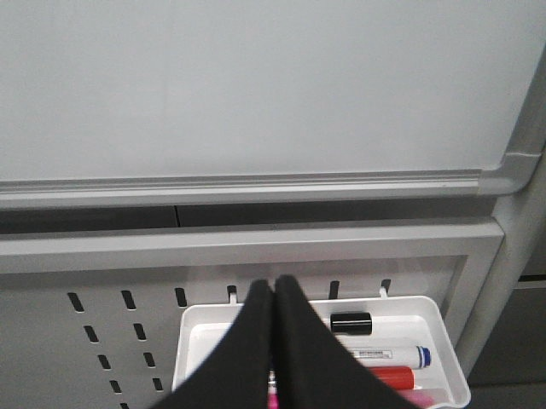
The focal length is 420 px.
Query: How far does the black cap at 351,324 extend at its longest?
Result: 32 mm
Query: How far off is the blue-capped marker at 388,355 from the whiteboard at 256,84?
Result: 223 mm
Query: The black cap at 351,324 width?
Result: 16 mm
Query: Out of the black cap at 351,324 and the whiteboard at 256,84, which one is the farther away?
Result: the black cap
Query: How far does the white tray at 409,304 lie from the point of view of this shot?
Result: 339 mm
